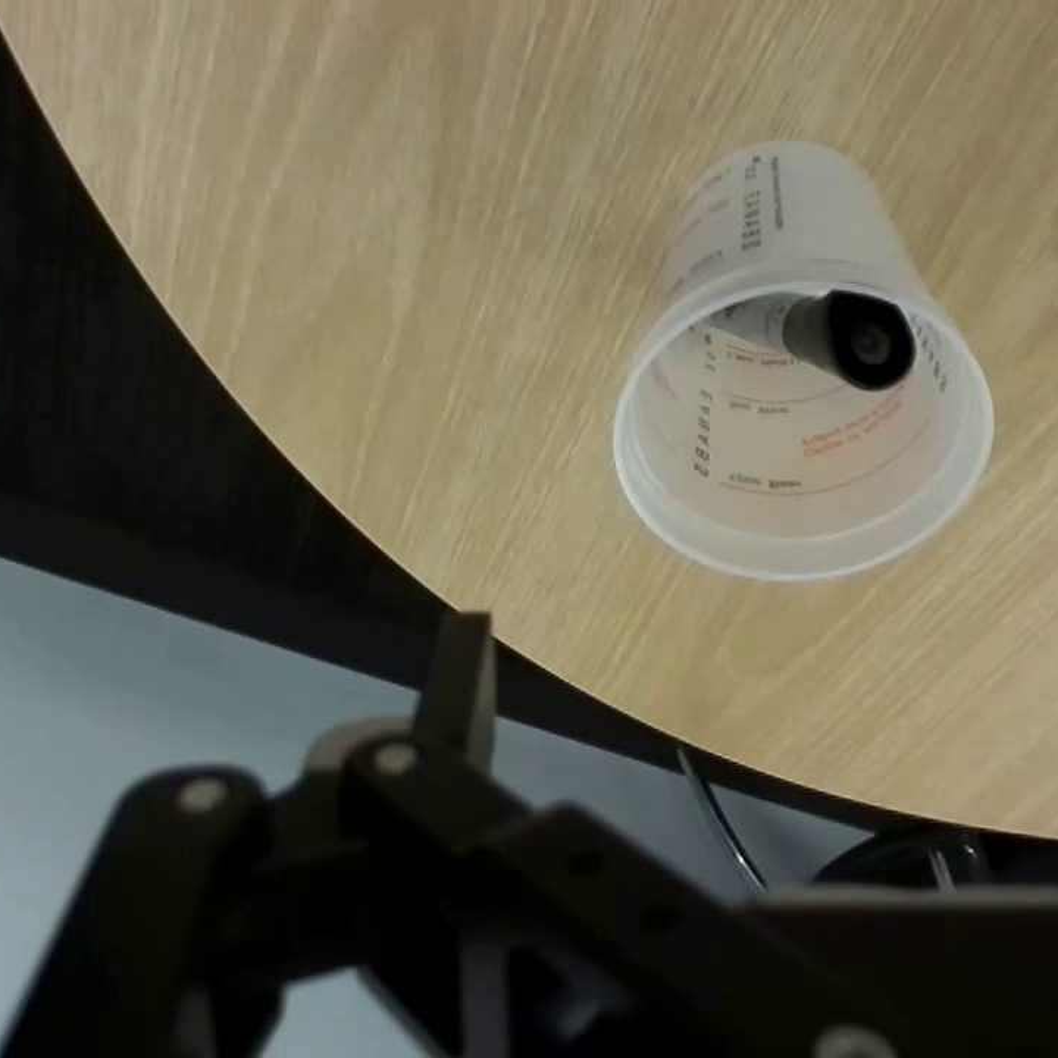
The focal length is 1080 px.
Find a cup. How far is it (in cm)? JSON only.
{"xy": [794, 472], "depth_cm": 32.3}
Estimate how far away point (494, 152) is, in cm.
33.7
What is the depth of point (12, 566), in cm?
140.4
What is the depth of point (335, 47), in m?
0.321
